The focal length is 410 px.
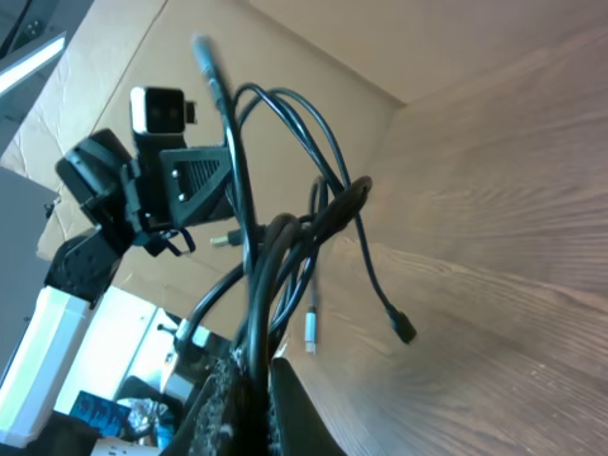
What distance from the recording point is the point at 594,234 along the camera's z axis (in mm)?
454

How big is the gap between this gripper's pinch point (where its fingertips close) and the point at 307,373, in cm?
85.6

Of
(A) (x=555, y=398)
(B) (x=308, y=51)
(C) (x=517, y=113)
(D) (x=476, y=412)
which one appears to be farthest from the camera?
(B) (x=308, y=51)

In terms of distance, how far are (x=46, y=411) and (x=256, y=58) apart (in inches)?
35.41

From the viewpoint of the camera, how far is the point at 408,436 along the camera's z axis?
55.2 centimetres

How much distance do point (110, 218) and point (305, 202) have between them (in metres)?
0.718

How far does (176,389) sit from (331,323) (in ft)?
9.801

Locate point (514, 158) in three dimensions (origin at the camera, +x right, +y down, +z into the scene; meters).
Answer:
(0.301, -0.099, 0.619)

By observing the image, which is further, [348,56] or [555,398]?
[348,56]

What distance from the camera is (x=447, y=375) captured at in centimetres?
54.1

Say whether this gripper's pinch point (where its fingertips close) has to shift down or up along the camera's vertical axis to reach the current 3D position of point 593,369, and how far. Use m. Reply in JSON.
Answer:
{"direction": "down", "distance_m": 0.092}

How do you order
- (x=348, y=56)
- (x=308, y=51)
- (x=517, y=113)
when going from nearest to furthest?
(x=517, y=113) < (x=348, y=56) < (x=308, y=51)

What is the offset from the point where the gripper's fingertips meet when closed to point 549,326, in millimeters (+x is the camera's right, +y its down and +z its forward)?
(262, 68, 356)

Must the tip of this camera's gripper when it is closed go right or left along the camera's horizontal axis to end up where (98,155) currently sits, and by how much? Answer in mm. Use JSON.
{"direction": "left", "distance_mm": 196}

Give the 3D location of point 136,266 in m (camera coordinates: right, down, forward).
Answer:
(-0.418, 0.096, 0.990)

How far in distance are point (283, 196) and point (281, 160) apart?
9.6 centimetres

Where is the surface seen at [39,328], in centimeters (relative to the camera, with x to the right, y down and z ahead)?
(-27.0, 10.3, 39.6)

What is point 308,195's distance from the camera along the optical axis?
1.102 metres

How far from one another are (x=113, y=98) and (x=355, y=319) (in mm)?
760

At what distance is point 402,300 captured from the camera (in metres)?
0.706

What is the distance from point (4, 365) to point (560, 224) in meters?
4.156

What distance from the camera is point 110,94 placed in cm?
95.5

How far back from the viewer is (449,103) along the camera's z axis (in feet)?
2.886

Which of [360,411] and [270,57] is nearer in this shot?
[360,411]

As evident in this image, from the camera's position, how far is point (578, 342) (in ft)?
1.364

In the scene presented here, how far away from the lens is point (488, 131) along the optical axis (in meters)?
0.708

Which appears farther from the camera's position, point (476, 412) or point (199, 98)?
point (199, 98)
